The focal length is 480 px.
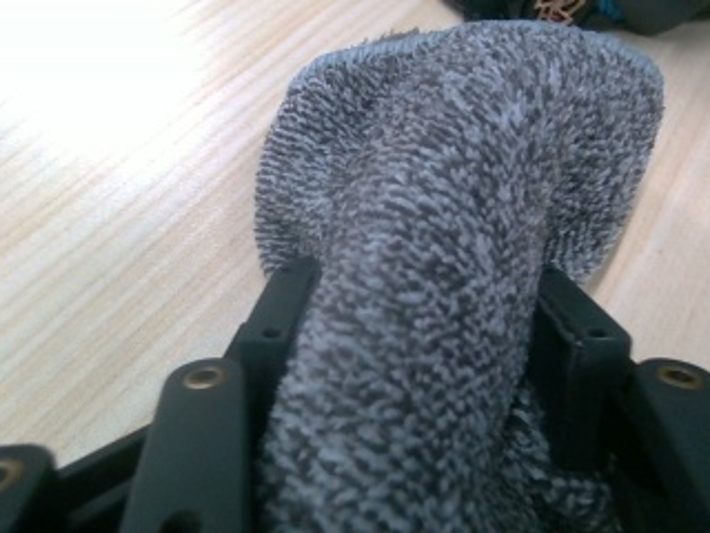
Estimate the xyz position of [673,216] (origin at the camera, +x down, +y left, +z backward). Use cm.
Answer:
(-1.4, -8.7, -12.8)

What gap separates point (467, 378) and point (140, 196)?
0.355ft

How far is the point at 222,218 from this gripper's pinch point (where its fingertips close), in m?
0.056

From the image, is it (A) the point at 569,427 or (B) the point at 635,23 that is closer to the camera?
(A) the point at 569,427

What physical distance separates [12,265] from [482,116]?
0.121m

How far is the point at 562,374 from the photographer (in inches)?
2.86

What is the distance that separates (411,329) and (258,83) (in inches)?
4.76

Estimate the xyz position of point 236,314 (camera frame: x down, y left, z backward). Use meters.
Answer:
(0.012, 0.029, -0.118)

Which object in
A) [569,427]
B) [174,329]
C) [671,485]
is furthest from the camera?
[174,329]

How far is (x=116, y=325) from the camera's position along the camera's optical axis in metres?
0.117

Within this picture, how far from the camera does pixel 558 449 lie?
0.248 ft

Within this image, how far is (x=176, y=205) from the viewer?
13.3 cm

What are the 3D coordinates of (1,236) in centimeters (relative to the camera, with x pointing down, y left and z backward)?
(-0.8, 9.4, -13.0)

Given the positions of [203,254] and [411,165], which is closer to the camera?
[411,165]

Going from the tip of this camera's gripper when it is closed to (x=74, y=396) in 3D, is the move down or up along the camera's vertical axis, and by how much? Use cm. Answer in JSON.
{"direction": "down", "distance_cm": 2.2}

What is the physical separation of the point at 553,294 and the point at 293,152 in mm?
63

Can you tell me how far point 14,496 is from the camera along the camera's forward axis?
5.2 centimetres

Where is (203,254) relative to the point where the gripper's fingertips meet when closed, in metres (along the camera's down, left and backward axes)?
(-0.011, 0.052, -0.013)

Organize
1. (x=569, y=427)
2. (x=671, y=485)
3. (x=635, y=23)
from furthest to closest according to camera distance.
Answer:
(x=635, y=23), (x=569, y=427), (x=671, y=485)

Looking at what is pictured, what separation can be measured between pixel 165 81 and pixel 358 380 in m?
0.136

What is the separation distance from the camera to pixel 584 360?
0.228 ft

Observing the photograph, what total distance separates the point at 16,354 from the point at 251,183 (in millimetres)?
70

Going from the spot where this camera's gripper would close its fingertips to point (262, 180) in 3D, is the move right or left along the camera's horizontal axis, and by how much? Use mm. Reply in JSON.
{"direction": "left", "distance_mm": 34}

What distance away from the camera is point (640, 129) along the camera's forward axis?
98 mm

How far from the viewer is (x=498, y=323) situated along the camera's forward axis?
0.228 ft

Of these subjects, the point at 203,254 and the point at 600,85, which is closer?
the point at 600,85

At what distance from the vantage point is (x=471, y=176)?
0.074 m
